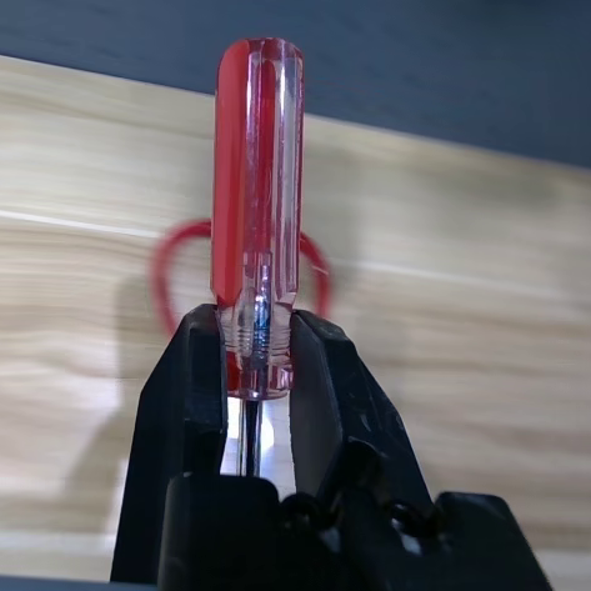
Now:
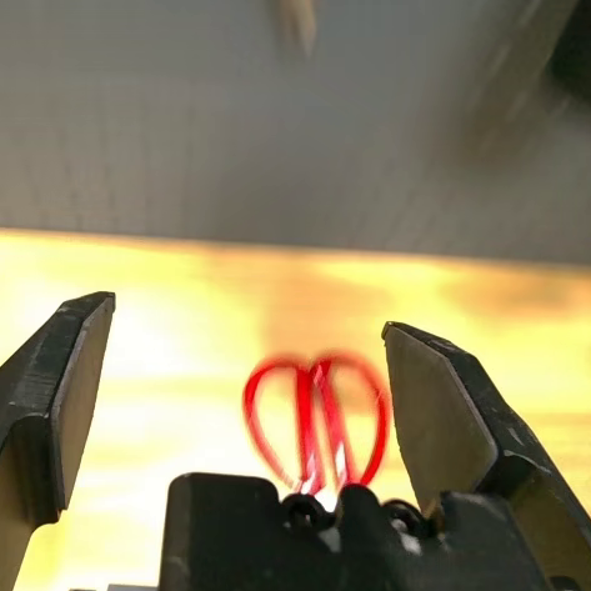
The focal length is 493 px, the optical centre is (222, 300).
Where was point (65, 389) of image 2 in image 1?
on the gripper
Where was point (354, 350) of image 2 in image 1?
hidden
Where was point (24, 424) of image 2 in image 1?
on the gripper
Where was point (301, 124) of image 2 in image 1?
out of view
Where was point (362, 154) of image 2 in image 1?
out of view
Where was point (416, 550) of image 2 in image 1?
on the gripper
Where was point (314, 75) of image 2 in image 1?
out of view
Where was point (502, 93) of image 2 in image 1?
out of view
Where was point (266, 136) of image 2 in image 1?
out of view
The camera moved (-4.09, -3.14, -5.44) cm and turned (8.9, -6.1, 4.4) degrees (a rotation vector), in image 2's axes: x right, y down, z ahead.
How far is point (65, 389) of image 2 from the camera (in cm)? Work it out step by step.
In image 1: it moves with the camera, so can't triangulate
Depth: about 8.3 cm
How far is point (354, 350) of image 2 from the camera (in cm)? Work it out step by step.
In image 1: hidden, so can't triangulate
Depth: about 30.5 cm
